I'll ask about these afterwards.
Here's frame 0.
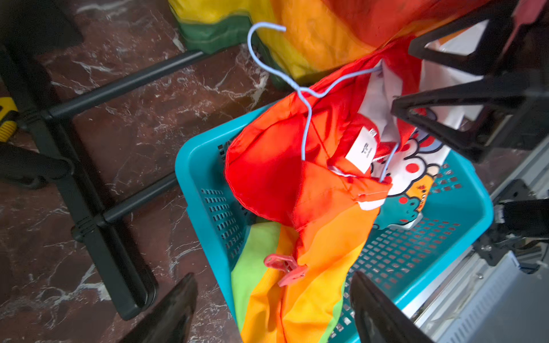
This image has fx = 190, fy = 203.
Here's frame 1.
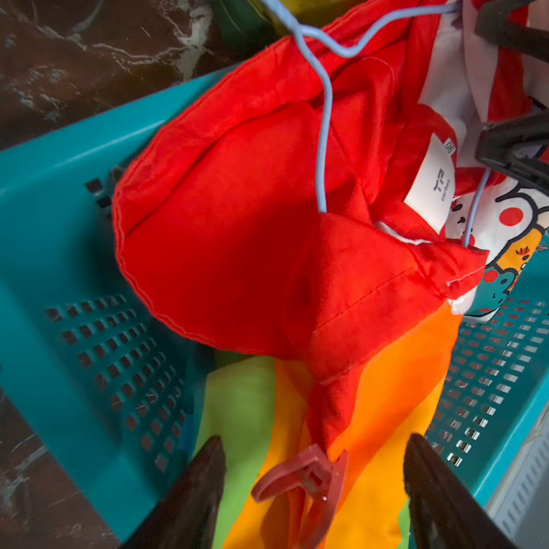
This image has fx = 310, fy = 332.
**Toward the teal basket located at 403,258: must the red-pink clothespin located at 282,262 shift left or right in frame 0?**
right

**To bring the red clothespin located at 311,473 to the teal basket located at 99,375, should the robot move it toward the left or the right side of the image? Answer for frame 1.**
left

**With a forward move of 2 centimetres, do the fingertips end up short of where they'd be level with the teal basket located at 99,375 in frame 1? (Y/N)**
Y

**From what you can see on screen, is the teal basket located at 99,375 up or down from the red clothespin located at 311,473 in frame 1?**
up

